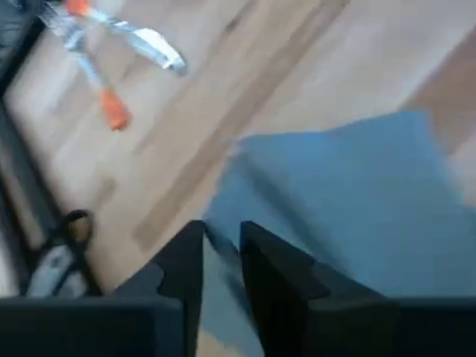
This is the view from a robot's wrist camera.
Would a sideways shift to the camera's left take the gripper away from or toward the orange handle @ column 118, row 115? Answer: toward
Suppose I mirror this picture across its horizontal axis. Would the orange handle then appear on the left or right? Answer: left
